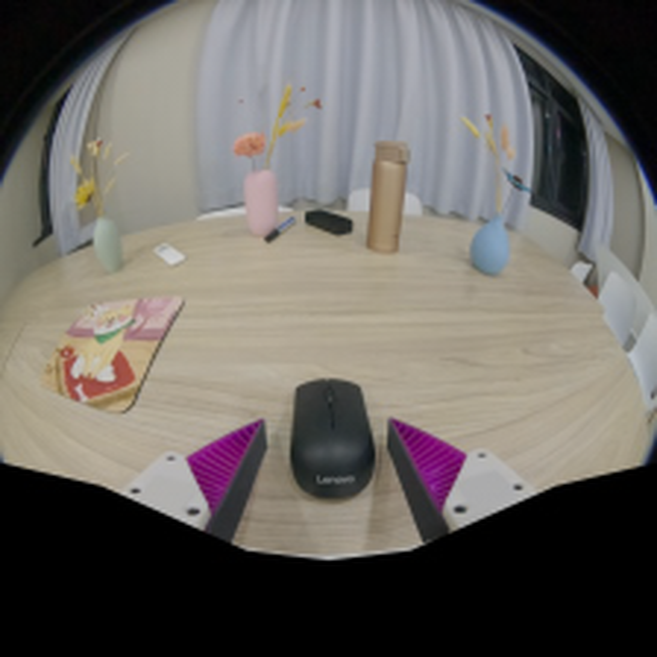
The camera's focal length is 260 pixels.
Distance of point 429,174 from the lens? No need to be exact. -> 98 cm
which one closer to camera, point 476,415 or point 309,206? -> Point 476,415
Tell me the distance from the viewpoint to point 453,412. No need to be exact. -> 21 cm
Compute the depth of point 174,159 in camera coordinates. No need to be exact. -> 81 cm
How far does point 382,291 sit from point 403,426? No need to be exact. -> 25 cm
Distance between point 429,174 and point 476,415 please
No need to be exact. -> 117 cm
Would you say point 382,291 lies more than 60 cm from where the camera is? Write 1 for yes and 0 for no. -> 0
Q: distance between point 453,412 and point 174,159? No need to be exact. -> 132 cm
